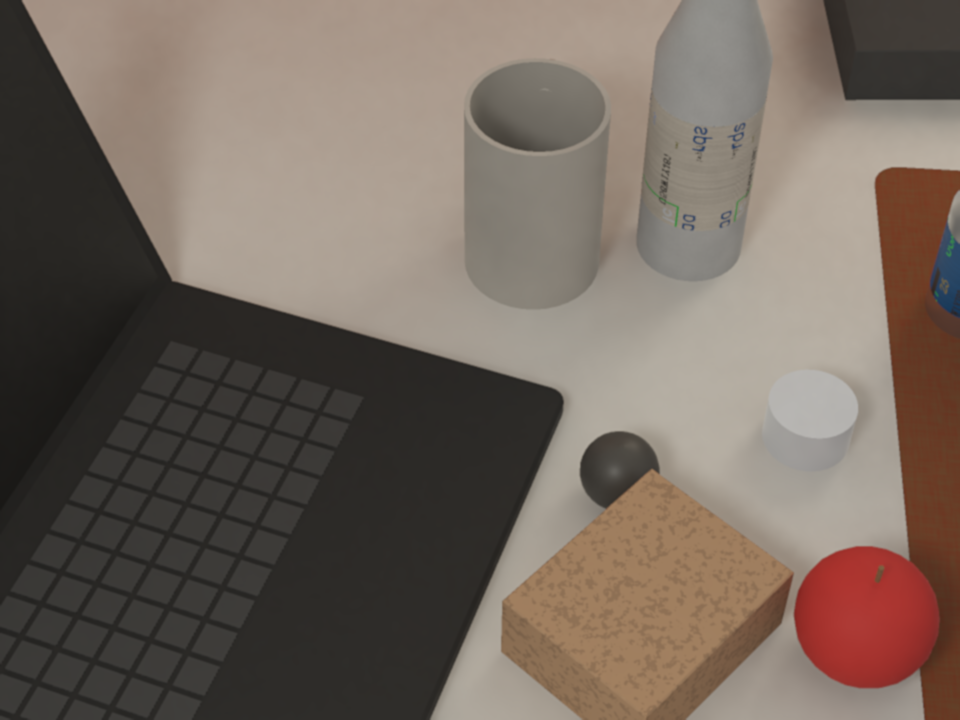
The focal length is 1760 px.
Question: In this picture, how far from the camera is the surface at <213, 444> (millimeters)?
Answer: 892mm

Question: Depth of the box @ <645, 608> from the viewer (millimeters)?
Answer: 790mm

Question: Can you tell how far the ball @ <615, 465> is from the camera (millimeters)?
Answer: 853mm

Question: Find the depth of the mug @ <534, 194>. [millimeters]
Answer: 903mm

